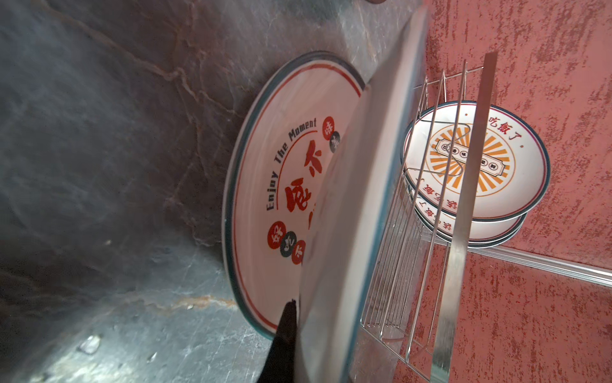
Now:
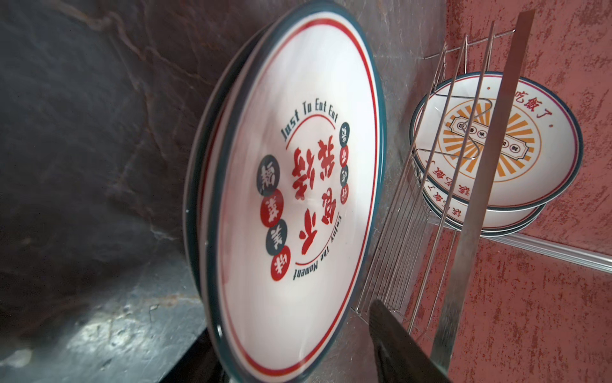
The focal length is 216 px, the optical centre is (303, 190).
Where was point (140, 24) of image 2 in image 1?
[196, 74]
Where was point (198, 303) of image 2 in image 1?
[224, 305]
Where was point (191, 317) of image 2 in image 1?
[218, 319]
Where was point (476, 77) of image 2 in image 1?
[455, 105]
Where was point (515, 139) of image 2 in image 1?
[493, 158]
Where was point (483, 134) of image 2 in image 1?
[464, 154]
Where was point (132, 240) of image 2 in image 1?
[179, 245]
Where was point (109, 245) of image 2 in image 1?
[162, 249]
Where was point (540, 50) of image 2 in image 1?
[508, 82]
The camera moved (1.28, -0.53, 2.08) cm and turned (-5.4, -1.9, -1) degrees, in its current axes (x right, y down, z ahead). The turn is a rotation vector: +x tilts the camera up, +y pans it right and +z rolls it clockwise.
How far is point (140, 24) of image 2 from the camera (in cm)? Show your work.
Same point in image 1: (196, 74)
Lens distortion: small, but non-square pixels can throw off triangulation
Depth ~ 7.8 cm
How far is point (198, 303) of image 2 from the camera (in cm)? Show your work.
Same point in image 1: (224, 305)
Lens distortion: small, but non-square pixels can throw off triangulation
Depth ~ 11.9 cm
